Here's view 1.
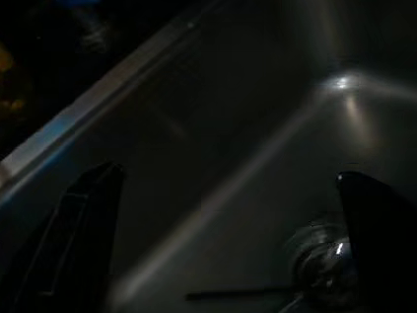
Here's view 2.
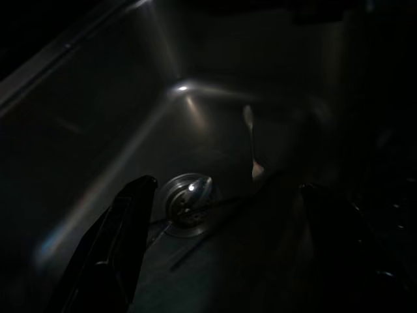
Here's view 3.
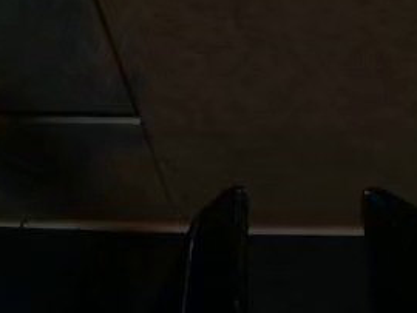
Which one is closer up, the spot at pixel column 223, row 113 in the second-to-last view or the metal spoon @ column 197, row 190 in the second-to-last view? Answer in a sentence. It looks like the metal spoon @ column 197, row 190 in the second-to-last view is nearer.
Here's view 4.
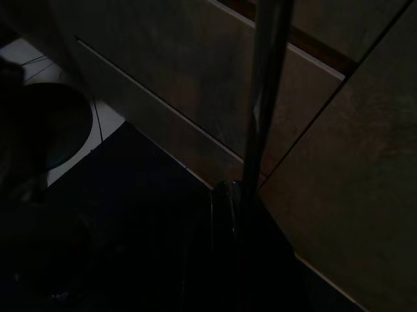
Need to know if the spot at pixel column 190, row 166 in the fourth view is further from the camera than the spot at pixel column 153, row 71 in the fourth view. yes
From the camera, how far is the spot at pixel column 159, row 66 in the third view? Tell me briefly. Depth: 16.0 in.
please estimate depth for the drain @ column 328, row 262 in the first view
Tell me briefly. About 15.9 in.
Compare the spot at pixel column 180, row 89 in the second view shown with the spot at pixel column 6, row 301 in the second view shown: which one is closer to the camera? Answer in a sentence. The spot at pixel column 6, row 301 in the second view shown is closer.
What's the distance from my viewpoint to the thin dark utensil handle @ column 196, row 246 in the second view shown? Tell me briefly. Depth: 14.8 in.
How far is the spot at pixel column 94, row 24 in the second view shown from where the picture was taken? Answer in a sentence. The camera is 15.2 in from the spot at pixel column 94, row 24 in the second view shown.
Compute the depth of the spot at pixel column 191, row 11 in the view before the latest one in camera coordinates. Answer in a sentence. The spot at pixel column 191, row 11 in the view before the latest one sits about 13.8 in away.
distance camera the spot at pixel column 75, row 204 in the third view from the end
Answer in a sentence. The camera is 16.6 in from the spot at pixel column 75, row 204 in the third view from the end.
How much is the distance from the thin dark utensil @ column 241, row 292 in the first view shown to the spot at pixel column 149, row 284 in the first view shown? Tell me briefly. Around 4.3 in, point to point.
